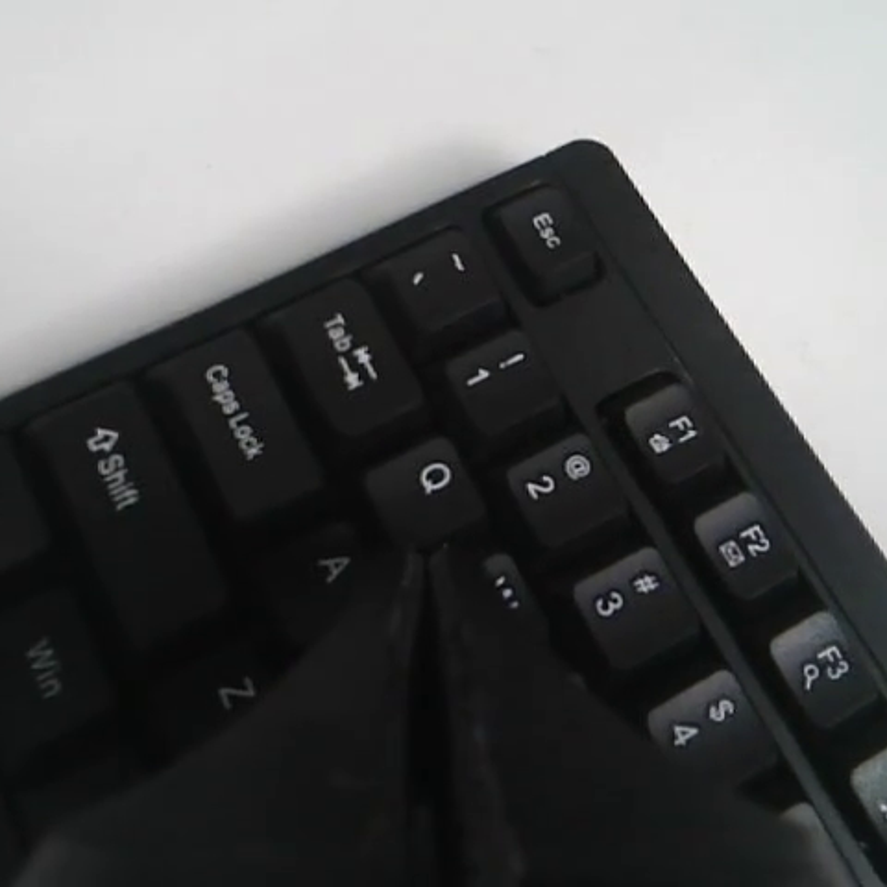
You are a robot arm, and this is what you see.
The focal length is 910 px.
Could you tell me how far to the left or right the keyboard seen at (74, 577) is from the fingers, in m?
left by 0.048
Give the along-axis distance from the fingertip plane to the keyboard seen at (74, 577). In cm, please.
1.1
